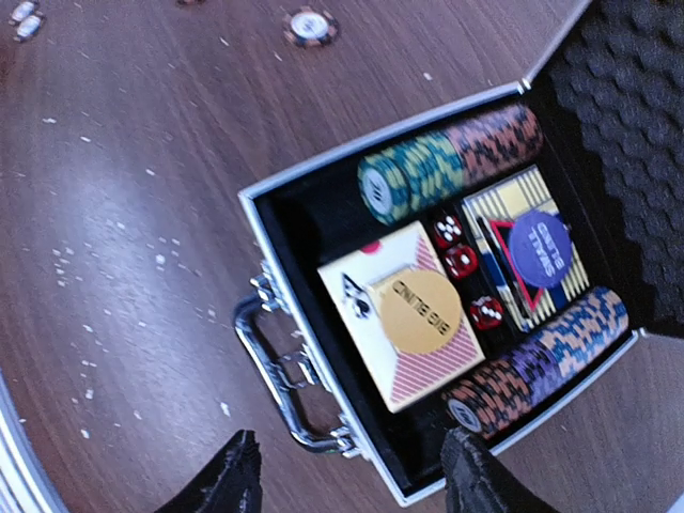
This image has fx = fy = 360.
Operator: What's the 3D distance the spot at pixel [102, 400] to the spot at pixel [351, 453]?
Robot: 6.8 inches or so.
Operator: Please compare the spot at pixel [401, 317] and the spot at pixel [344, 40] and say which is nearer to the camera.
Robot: Pretty sure it's the spot at pixel [401, 317].
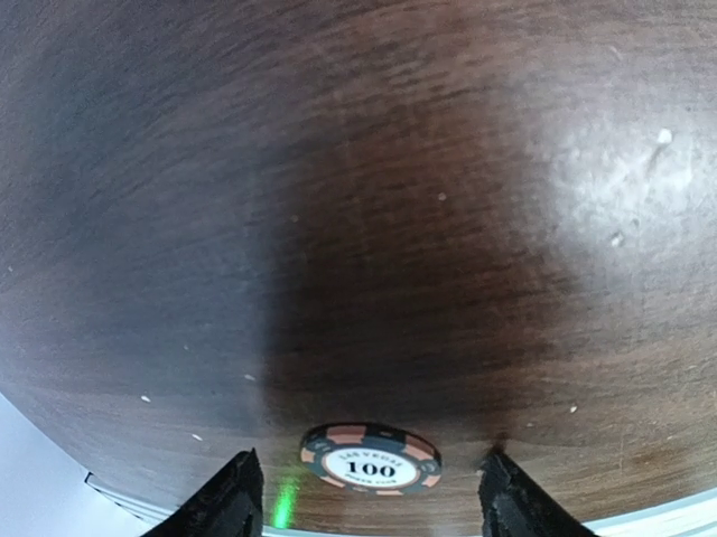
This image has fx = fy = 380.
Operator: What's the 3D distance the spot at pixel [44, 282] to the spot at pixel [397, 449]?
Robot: 4.2 inches or so.
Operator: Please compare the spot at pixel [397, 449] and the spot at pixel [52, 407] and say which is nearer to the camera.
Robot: Pretty sure it's the spot at pixel [397, 449].
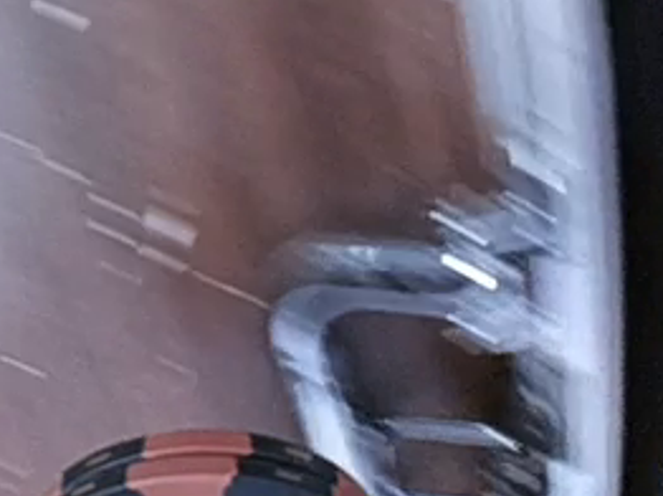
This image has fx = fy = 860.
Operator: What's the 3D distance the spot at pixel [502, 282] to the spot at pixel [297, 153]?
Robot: 1.4 inches or so.
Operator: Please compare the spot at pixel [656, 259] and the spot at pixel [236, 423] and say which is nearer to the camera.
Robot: Pretty sure it's the spot at pixel [656, 259].
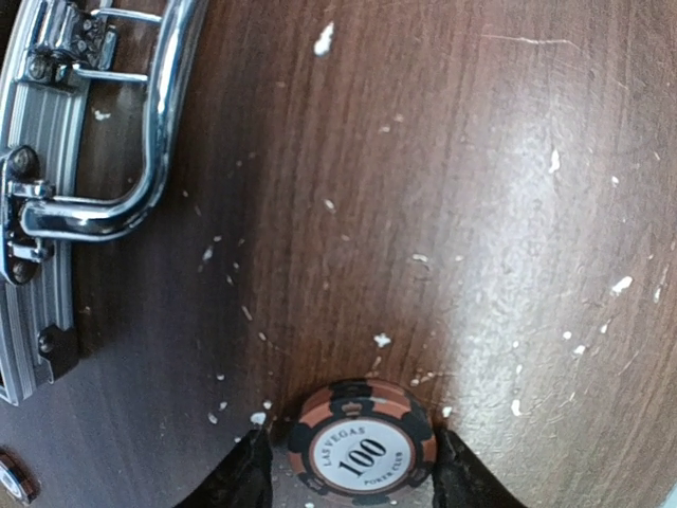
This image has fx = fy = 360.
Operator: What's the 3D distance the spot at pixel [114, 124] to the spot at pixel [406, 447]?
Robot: 4.7 inches or so.
